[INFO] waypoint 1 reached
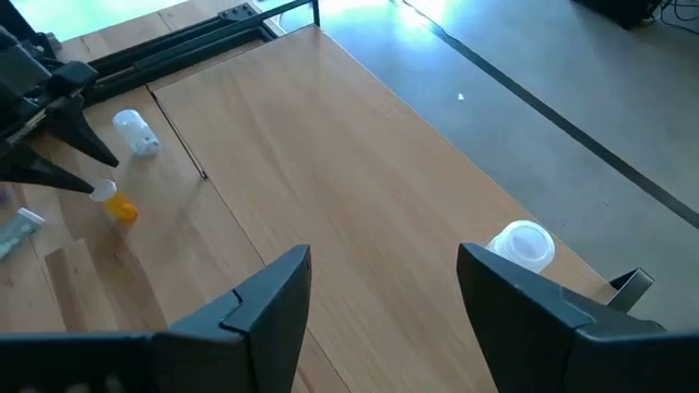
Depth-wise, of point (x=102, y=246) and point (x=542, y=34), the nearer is point (x=102, y=246).
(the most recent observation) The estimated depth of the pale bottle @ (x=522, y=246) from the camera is 0.216 metres.
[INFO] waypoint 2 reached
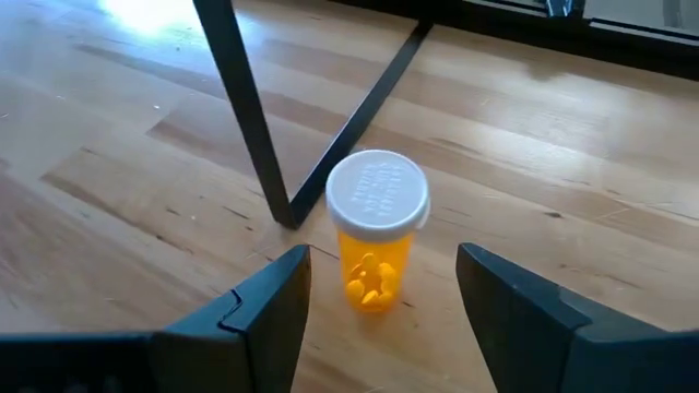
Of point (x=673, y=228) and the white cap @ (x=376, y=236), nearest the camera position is the white cap @ (x=376, y=236).
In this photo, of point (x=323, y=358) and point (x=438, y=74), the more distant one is point (x=438, y=74).
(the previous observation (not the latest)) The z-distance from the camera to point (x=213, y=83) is 0.359 metres.
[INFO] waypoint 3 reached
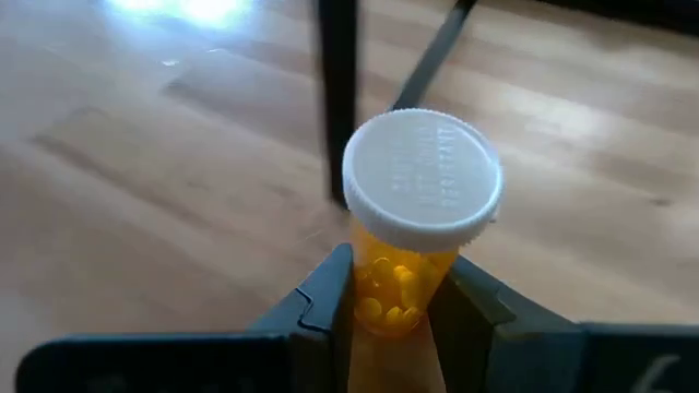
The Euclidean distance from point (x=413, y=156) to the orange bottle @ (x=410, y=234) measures 0.014 metres.
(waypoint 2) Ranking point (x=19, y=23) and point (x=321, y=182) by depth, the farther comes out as point (x=19, y=23).
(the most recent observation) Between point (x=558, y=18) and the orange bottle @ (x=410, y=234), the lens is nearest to the orange bottle @ (x=410, y=234).
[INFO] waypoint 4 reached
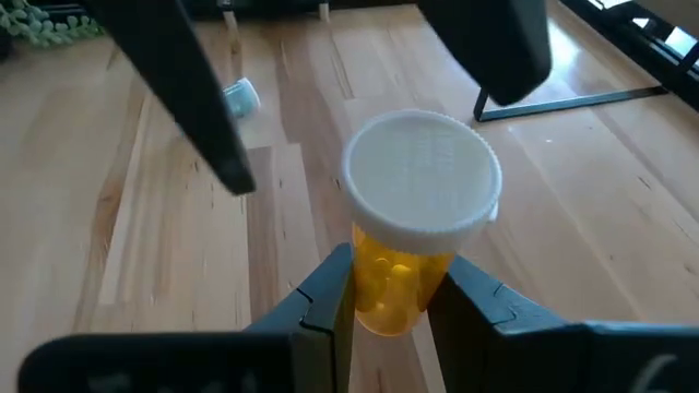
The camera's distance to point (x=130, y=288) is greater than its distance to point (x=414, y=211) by 0.152 metres.
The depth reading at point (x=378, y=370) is 0.185 metres.
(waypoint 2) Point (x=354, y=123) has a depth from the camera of 0.195 metres.
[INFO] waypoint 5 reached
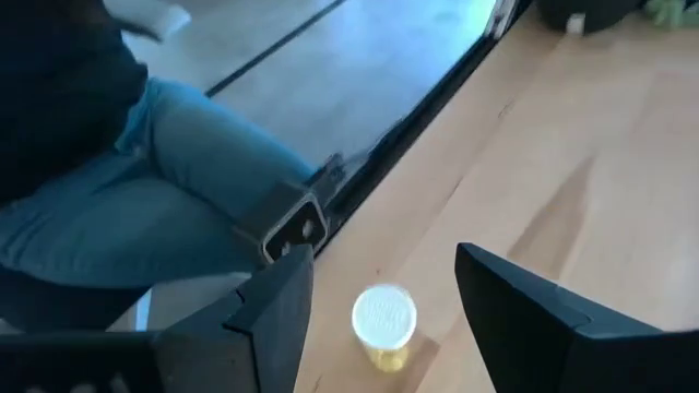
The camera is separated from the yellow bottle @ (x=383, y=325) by 0.144 metres.
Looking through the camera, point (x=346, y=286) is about 0.220 metres away.
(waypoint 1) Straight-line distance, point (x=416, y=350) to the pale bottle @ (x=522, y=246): 0.097 metres.
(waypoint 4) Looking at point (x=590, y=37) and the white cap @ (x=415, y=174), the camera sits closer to the white cap @ (x=415, y=174).
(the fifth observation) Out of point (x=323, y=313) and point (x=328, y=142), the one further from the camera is point (x=328, y=142).
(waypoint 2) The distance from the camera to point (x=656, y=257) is 0.147 metres.
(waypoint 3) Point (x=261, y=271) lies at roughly 0.104 metres from the camera.
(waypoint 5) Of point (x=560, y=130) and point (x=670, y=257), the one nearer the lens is point (x=670, y=257).
